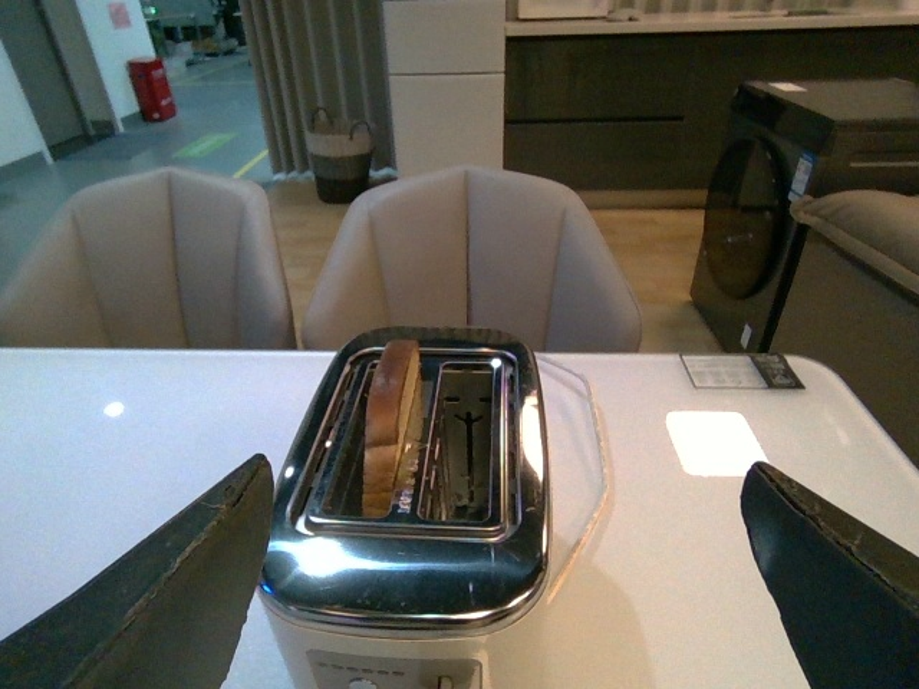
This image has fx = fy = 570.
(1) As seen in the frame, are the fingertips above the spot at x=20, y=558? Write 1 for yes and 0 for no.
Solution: 1.
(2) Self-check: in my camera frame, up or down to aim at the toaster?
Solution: Down.
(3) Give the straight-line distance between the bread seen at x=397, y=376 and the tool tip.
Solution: Roughly 0.245 m.
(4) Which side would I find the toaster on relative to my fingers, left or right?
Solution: Left.
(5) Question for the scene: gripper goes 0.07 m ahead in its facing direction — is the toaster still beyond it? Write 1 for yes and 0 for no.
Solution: 1
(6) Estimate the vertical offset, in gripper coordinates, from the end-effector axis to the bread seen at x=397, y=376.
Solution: Down 0.114 m.
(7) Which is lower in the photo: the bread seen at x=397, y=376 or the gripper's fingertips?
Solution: The gripper's fingertips.
